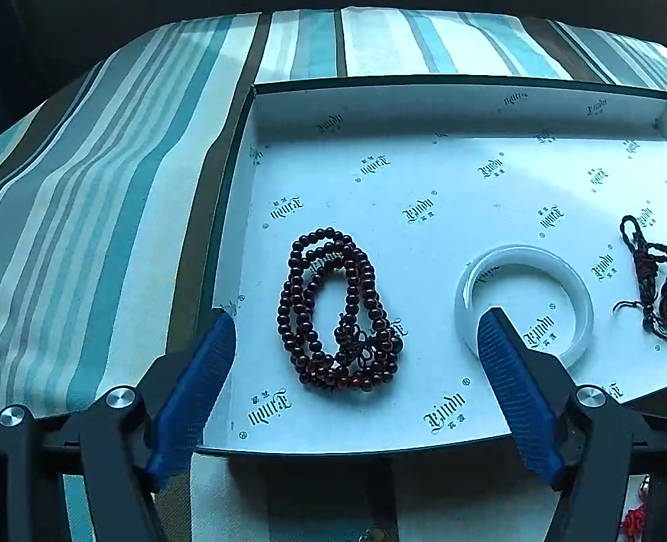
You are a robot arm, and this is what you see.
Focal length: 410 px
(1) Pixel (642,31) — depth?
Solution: roughly 57.0 centimeters
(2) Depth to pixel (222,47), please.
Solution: roughly 37.7 centimeters
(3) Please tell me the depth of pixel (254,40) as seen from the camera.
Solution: roughly 38.0 centimeters
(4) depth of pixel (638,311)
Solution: roughly 17.1 centimeters
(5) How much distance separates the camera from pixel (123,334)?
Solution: roughly 18.6 centimeters
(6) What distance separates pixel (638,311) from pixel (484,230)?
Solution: roughly 9.8 centimeters
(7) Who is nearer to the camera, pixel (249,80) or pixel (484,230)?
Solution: pixel (484,230)
